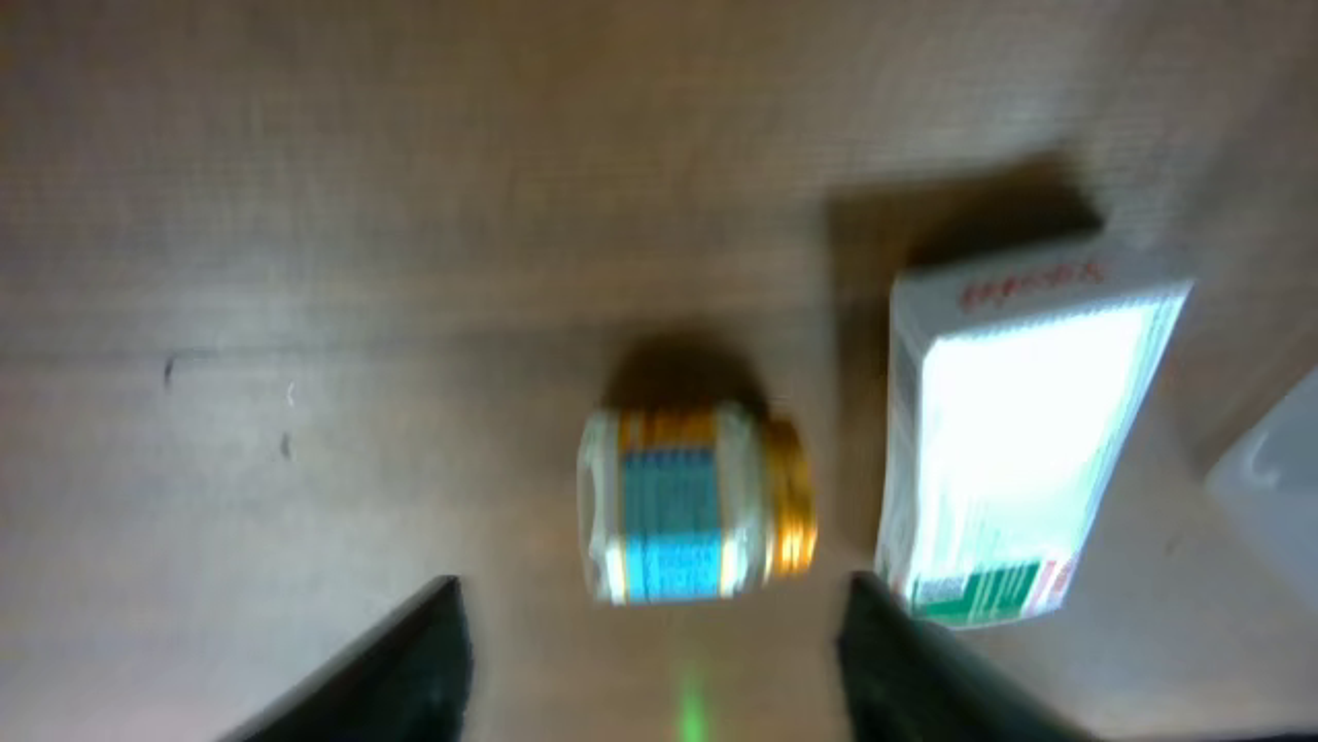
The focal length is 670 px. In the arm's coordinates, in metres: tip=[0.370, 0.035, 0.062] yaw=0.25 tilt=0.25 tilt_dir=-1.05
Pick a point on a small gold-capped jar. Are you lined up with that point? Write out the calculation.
Small gold-capped jar: pixel (692, 475)
Where the gripper would land: (637, 313)
Gap right in the picture ≈ 0.012 m
Gap up in the picture ≈ -0.024 m
Picture right, in the arm's axes = (cos(yaw), sin(yaw)) = (cos(0.25), sin(0.25)) = (0.969, 0.247)
Picture up, in the arm's axes = (-sin(yaw), cos(yaw)) = (-0.247, 0.969)
Move = gap right × picture right + gap up × picture up = 0.012 × (0.969, 0.247) + (-0.024) × (-0.247, 0.969) = (0.018, -0.020) m
Goal = tip + move = (0.370, 0.035) + (0.018, -0.020) = (0.388, 0.015) m
Distance to move = √(0.018² + (-0.020)²) = 0.027 m
Lined up (within 0.02 m)? 0.027 ≥ 0.02, so no
